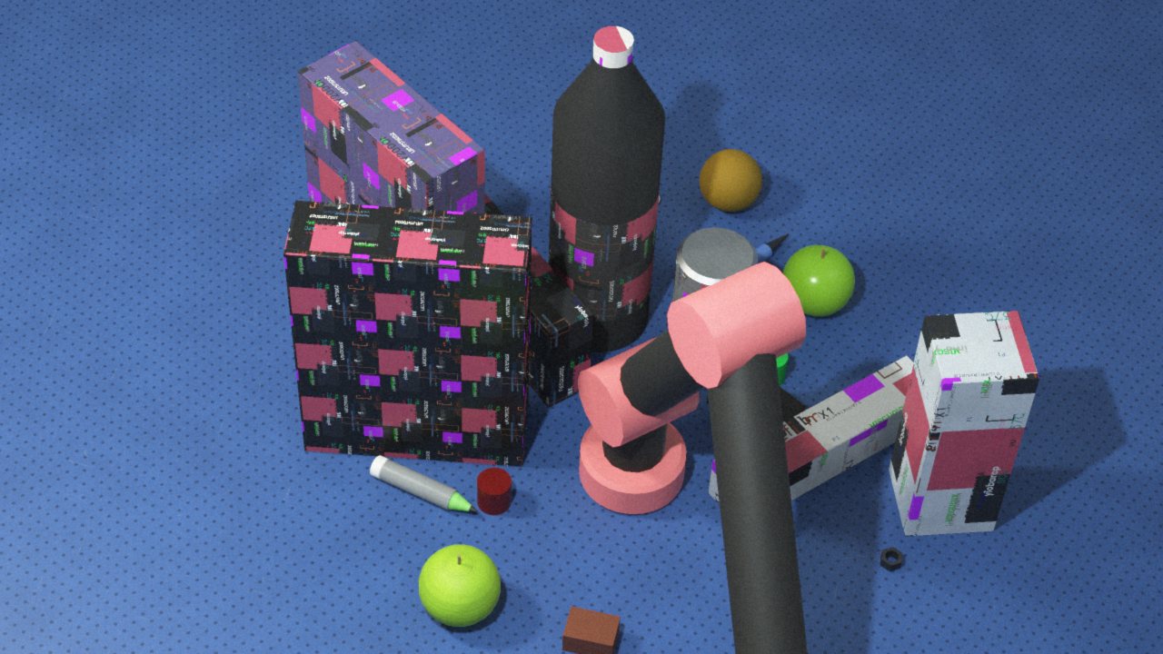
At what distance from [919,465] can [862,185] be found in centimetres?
39.9

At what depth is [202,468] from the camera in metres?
1.69

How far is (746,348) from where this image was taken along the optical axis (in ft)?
4.58

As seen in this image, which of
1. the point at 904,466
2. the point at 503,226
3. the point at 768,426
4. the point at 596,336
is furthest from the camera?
the point at 596,336

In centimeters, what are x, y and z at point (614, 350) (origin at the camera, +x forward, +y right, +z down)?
(178.5, 2.8, 2.0)

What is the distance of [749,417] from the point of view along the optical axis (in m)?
1.40

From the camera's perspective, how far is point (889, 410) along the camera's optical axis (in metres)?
1.70

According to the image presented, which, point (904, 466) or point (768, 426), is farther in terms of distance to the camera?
point (904, 466)

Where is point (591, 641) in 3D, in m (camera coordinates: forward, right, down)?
(1.567, 0.007, 0.236)

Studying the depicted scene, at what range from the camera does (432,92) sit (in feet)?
6.54

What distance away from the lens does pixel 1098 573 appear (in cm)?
164.8

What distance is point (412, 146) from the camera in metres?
1.62

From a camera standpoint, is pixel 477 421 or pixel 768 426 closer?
pixel 768 426

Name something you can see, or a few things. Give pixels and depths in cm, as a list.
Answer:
- nut (893, 554): 164.9 cm
- ball (730, 180): 185.9 cm

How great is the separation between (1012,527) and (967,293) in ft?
0.83

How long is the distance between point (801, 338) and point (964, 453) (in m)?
0.24

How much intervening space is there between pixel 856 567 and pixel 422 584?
0.34 meters

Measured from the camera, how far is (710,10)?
208.9 cm
